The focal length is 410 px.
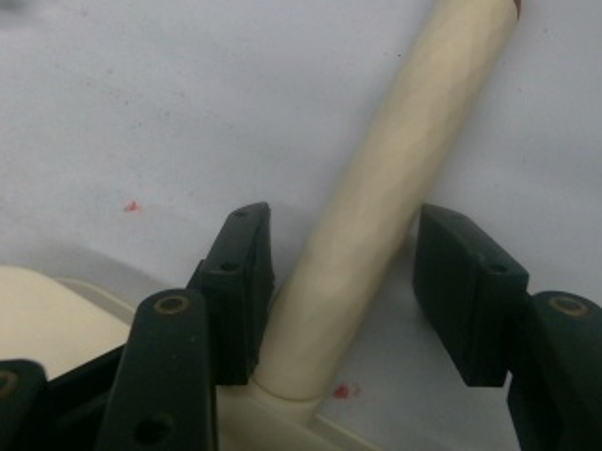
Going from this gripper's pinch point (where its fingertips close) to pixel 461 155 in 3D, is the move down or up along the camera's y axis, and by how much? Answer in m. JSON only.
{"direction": "up", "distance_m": 0.027}

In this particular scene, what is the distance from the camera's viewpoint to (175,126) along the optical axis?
0.402 ft

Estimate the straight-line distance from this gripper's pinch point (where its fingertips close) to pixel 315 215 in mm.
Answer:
13

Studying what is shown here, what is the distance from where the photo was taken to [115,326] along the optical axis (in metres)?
0.08

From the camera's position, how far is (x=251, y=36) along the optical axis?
13.0 centimetres

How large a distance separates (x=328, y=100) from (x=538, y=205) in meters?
0.07

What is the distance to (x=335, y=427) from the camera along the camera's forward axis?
3.96 inches

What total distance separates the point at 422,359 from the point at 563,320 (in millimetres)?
50

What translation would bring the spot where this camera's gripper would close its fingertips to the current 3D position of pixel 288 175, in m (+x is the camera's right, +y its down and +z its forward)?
(-0.015, -0.021, 0.006)

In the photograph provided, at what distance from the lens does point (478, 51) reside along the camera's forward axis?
112mm

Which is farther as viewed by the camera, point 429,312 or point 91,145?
point 91,145

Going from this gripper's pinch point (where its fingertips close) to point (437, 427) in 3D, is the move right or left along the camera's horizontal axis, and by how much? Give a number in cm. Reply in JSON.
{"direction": "right", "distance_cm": 2.2}

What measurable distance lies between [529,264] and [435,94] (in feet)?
0.17

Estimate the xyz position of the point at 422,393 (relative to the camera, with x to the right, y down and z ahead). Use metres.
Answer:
(0.031, 0.043, 0.103)

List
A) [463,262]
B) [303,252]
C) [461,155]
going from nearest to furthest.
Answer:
[463,262], [303,252], [461,155]

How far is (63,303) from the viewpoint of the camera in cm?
8.0

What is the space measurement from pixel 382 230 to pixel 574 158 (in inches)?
2.62

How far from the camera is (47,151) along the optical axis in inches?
4.79

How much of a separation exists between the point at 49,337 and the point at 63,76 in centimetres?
8.8

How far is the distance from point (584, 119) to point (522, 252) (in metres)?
0.05

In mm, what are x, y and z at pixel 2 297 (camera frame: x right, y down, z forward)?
(-58, 14, 81)

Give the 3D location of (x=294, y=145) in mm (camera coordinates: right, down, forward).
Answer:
(-2, -23, 120)

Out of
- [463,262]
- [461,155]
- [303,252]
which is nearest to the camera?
[463,262]

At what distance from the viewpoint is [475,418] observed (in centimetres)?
10.1

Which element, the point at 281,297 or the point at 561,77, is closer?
the point at 281,297

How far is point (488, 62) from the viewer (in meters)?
0.12
